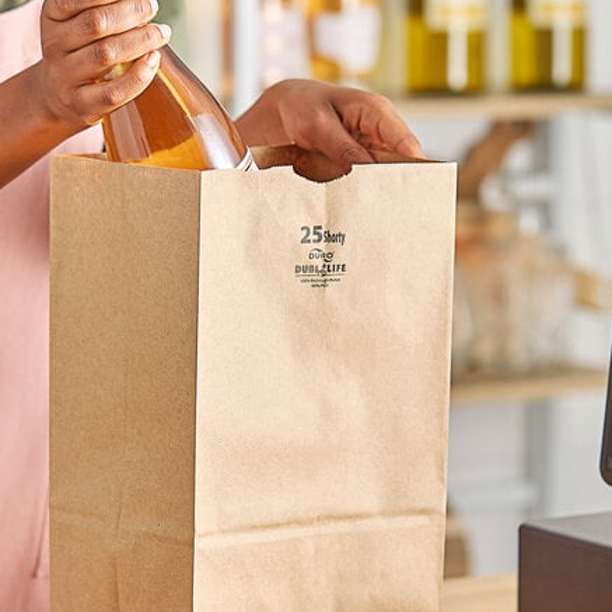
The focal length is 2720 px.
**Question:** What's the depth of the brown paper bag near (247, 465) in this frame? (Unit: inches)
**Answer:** It's 69.0in away.

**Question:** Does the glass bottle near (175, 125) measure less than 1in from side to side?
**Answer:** no

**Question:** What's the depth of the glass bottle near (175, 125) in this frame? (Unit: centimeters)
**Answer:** 183.5cm from the camera.

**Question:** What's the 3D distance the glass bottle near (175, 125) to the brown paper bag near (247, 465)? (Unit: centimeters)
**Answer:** Somewhere around 24.8cm.

